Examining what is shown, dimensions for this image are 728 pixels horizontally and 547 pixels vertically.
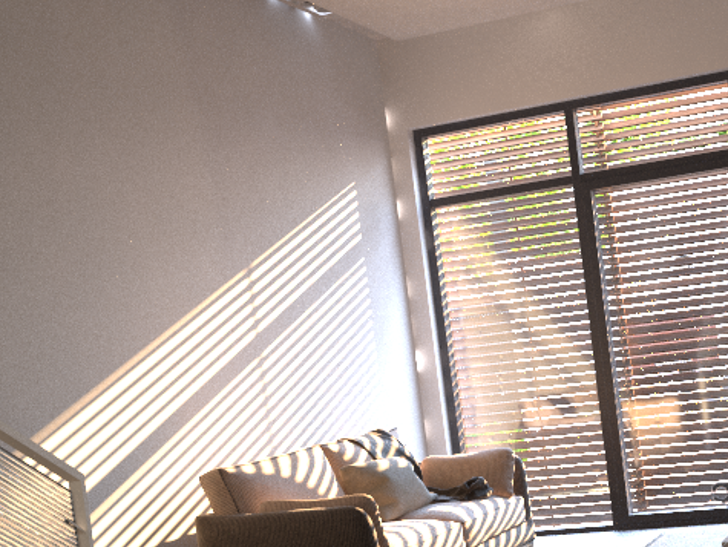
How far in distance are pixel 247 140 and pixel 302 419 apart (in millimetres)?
1603

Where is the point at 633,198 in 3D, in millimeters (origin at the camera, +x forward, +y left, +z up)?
(9051, -1800, 503)

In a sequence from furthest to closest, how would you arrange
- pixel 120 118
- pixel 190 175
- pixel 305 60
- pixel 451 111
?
pixel 451 111 → pixel 305 60 → pixel 190 175 → pixel 120 118

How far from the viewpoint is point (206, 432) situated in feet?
22.7

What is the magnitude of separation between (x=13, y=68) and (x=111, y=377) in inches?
55.0

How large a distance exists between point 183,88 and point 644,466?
398 cm

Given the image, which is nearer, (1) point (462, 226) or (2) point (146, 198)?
(2) point (146, 198)

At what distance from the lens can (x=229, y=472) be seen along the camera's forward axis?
6.41 meters

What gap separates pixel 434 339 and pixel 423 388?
351mm

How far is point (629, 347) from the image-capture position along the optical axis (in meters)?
9.05

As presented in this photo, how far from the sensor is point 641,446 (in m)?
8.99

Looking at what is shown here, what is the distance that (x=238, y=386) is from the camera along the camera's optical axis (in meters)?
7.28

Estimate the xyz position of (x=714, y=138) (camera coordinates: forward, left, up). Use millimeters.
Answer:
(8831, -2285, 880)

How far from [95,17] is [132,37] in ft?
0.94

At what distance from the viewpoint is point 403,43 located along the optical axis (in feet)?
31.5

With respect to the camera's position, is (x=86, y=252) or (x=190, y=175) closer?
(x=86, y=252)

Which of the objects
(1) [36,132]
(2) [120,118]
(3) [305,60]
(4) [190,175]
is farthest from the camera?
(3) [305,60]

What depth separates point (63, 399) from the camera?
5963mm

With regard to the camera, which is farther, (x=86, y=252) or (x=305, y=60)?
(x=305, y=60)

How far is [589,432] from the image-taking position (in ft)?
30.0

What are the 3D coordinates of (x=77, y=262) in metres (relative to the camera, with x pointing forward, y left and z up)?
(6.21, 1.27, 0.04)

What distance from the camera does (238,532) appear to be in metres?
6.22

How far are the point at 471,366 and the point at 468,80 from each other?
1960 mm
